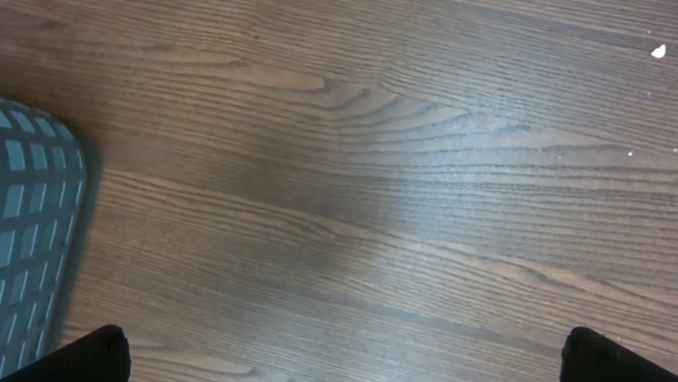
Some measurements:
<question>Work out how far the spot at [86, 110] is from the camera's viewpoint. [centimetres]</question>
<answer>about 40 centimetres</answer>
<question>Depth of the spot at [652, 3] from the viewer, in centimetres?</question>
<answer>about 35 centimetres</answer>
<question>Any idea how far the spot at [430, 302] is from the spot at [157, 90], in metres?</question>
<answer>about 0.33 metres</answer>
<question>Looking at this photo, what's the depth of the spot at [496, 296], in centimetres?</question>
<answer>about 38 centimetres</answer>
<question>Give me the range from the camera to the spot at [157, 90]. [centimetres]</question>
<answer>about 39 centimetres</answer>
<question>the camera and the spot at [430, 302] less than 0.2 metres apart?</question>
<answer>no</answer>
